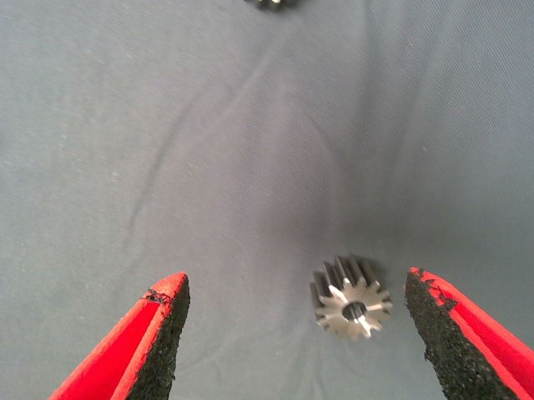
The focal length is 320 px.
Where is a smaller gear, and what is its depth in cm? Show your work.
Location: (350, 297)
Endpoints: (342, 256), (359, 336)
Span in the image = √((359 − 342)² + (336 − 256)²) = 82 px
Actual span ≈ 5.5 cm
Depth = focal length × actual span / span in the image = 320 × 5.5 / 82 = 21.5 cm
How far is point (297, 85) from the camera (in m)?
0.182
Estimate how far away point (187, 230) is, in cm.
20.5
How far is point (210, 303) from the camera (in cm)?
22.5
